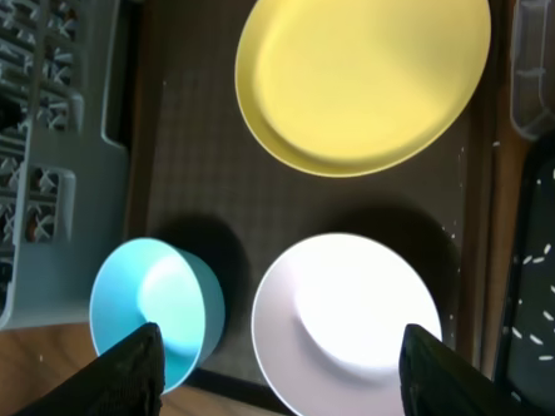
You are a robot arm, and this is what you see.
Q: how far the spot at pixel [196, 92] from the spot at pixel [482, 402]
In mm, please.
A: 356 mm
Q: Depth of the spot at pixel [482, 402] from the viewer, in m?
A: 0.063 m
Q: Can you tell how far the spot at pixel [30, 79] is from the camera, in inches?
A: 12.9 in
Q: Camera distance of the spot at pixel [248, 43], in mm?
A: 334 mm
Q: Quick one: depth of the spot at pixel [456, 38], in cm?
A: 27.4 cm
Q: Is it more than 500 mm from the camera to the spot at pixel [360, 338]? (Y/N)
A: N
